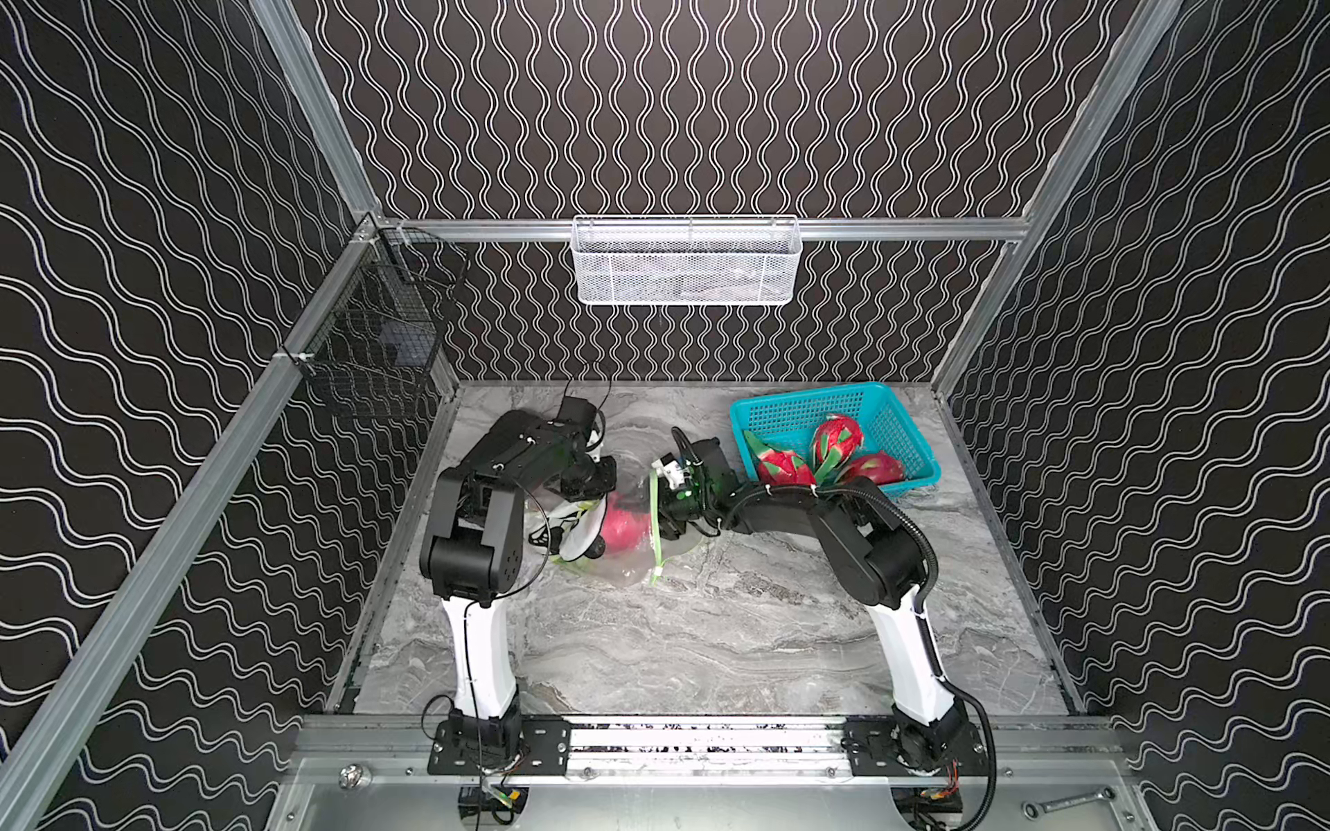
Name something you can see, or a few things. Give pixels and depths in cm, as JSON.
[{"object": "black wire basket", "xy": [384, 330], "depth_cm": 92.7}]
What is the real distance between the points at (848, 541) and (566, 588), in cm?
53.5
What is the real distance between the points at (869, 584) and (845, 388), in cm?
60.0
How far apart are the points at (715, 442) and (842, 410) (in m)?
0.383
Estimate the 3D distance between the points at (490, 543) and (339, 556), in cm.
49.8
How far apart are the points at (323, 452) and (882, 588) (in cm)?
82.4
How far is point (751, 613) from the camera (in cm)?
89.2
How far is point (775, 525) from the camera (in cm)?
70.8
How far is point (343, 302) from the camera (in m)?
0.807
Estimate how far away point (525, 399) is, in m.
1.207
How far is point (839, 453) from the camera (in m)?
1.022
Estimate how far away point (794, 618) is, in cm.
88.8
